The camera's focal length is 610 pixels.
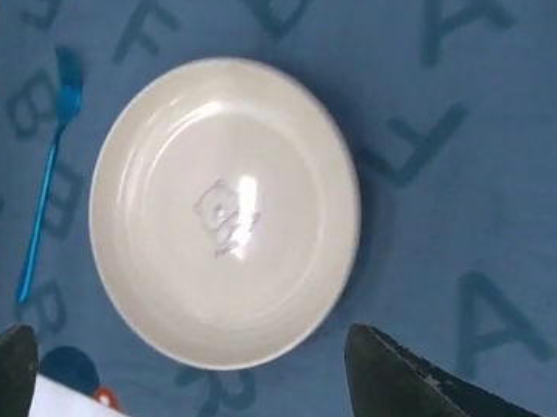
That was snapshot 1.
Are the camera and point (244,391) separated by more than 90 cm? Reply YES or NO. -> NO
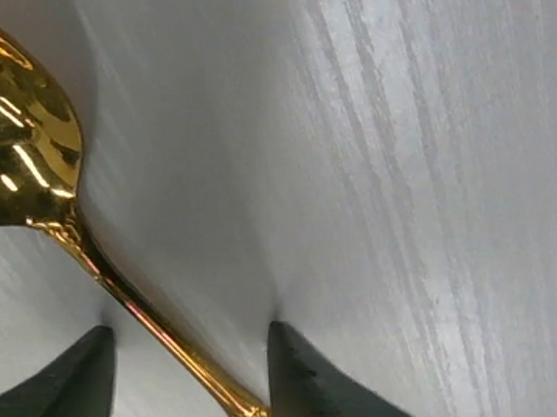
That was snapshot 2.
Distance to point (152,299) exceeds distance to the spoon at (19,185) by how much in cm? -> Estimated 3.4 cm.
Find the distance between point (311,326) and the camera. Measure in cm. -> It's about 14.6 cm away.
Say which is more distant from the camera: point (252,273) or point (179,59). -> Point (252,273), by depth.
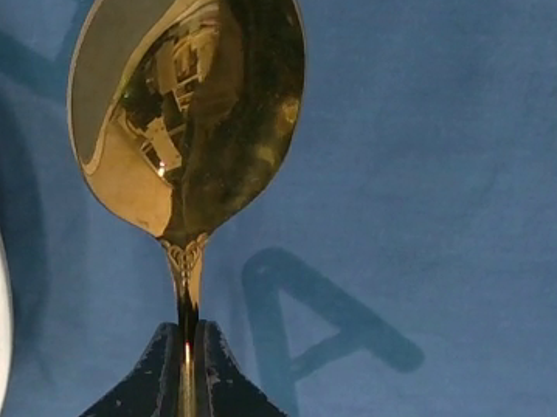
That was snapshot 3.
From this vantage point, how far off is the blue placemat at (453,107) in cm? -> 15.4 cm from the camera.
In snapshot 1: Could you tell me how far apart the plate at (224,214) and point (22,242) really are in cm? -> I get 19.7 cm.
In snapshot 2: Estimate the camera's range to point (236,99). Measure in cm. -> That's 11.5 cm.
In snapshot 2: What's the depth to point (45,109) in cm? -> The depth is 9.9 cm.
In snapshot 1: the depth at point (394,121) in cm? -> It's about 37.0 cm away.
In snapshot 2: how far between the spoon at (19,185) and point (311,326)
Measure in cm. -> Roughly 7.5 cm.
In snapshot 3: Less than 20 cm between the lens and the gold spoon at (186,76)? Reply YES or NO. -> YES
